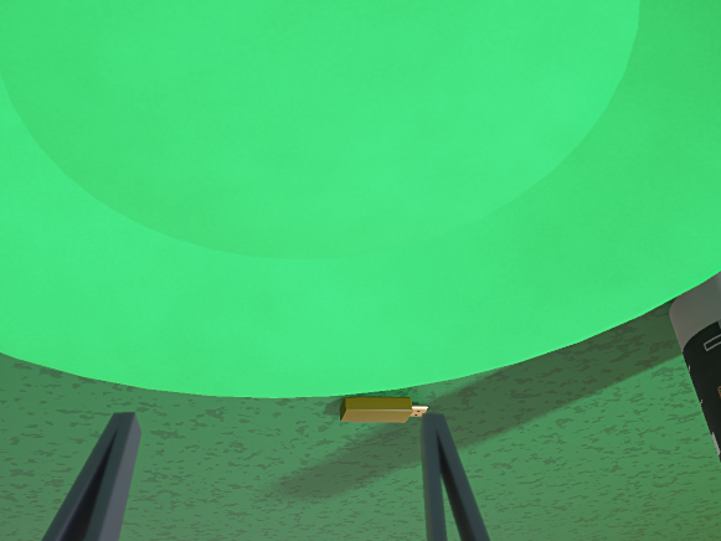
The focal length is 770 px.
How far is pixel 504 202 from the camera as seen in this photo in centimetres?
19.6

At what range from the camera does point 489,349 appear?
0.227 m

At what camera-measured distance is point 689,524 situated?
53.4 cm

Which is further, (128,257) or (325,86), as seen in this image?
(128,257)

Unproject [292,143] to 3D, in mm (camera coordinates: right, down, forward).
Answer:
(-15, -28, 171)

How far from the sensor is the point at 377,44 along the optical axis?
0.490ft

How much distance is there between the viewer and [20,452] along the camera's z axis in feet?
1.047

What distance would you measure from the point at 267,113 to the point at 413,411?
0.175 meters

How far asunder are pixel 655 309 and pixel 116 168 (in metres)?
0.183

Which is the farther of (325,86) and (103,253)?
(103,253)

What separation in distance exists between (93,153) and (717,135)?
13.6cm

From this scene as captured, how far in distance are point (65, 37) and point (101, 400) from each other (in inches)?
6.85

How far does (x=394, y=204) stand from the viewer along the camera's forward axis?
19.3cm

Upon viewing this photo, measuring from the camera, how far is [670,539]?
569mm

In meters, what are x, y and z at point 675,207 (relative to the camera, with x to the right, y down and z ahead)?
(0.076, -0.015, 0.186)

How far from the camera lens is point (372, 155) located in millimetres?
177

